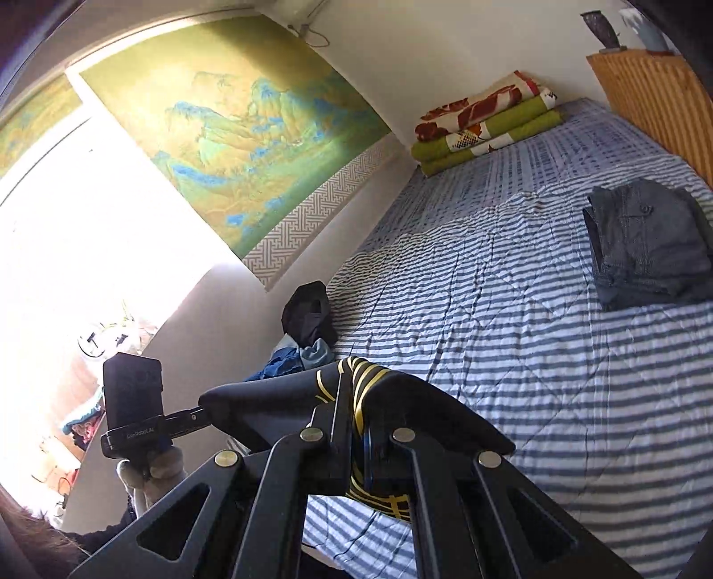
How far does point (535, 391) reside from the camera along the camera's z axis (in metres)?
0.306

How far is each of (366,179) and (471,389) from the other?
1.362m

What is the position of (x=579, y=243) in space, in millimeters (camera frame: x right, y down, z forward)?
(445, -127, 397)

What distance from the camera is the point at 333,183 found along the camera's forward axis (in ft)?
4.161

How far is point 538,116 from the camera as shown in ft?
2.732

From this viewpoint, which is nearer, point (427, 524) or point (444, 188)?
point (427, 524)

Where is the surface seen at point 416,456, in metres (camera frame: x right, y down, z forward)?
(0.016, 0.041, 0.066)

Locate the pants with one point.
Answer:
(266, 400)

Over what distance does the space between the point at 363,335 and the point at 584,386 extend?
0.557 m

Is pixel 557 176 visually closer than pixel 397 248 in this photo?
Yes

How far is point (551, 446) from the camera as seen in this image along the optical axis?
9.26 inches

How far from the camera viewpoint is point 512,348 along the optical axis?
390mm

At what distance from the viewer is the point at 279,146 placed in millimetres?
1083

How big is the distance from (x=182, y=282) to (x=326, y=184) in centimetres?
81.8

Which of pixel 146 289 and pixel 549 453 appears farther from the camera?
pixel 146 289

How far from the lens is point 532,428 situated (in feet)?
0.892

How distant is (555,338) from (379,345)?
16.08 inches

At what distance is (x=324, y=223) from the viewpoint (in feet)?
3.928
